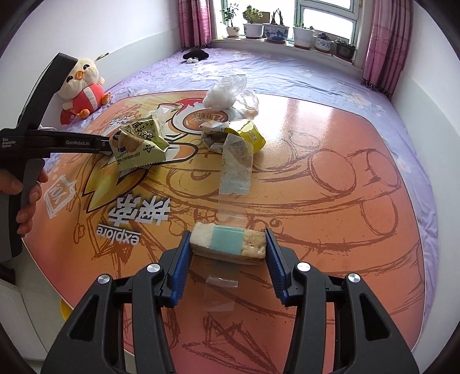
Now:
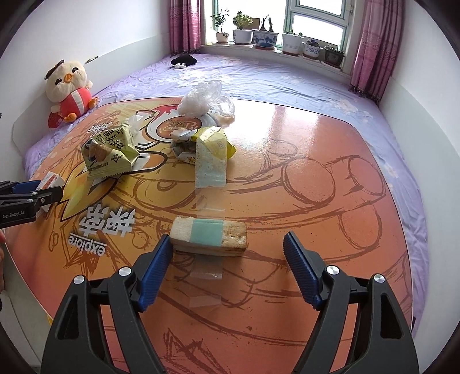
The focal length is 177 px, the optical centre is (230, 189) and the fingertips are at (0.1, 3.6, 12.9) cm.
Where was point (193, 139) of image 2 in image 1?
[227, 131]
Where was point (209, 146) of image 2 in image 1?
[243, 137]
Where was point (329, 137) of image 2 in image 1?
[347, 130]
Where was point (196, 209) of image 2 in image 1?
[233, 197]
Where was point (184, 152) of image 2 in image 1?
[215, 143]
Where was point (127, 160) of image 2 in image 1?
[161, 151]
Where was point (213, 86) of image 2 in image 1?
[238, 81]
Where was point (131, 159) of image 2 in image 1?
[163, 149]
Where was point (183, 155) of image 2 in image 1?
[215, 146]
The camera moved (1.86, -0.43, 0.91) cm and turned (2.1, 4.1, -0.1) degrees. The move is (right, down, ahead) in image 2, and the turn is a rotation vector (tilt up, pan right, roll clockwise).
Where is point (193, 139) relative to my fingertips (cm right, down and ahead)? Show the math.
In image 1: (227, 131)
Lens distortion: too large to triangulate
Estimated depth ≈ 15.0 cm
Right of the camera ≈ -3.2 cm
Down from the camera ≈ -4.4 cm
Offset = (right, down, depth) − fingertips = (-3.2, -4.4, 15.0) − (0.1, 3.6, 12.9) = (-3.3, -8.0, 2.1) cm
Would closing now pinch that exact spot? no
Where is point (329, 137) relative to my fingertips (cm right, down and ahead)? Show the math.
In image 1: (347, 130)
Lens distortion: too large to triangulate
Estimated depth ≈ 21.8 cm
Right of the camera ≈ 14.2 cm
Down from the camera ≈ -7.5 cm
Offset = (right, down, depth) − fingertips = (14.2, -7.5, 21.8) − (0.1, 3.6, 12.9) = (14.1, -11.1, 8.9) cm
Would closing now pinch that exact spot? no
